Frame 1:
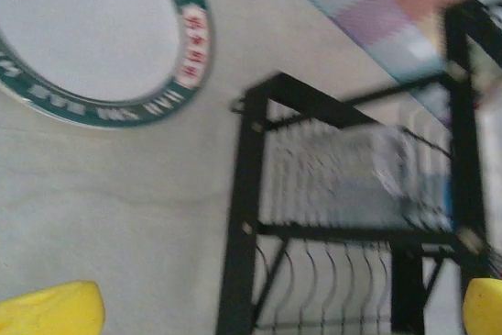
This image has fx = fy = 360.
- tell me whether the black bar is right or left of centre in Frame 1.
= right
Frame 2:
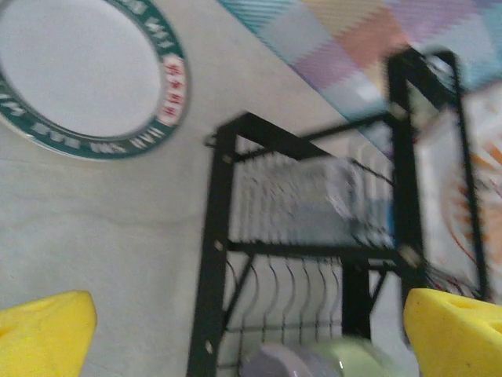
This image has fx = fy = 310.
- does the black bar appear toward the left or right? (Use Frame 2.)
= right
